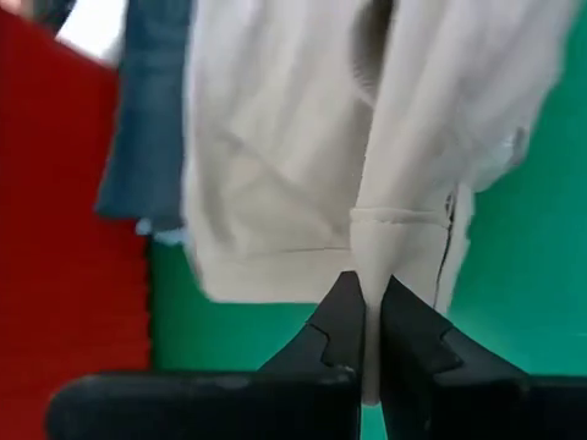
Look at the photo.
Question: how much farther is the point at (242, 330) compared to the point at (574, 182)
A rough figure will do. Reply in plain English.
Answer: 132 millimeters farther.

Question: Is the point at (67, 328) in excess of 200 millimeters from the lens? (Y/N)
Answer: Y.

Question: Find the distance between the point at (1, 72) and the camera. A rough figure will do. Reply in plain English.
Answer: Maybe 400 millimeters.

Question: Give me the depth of the point at (388, 388). A rough figure will do. Reply in plain English.
Answer: 80 millimeters.

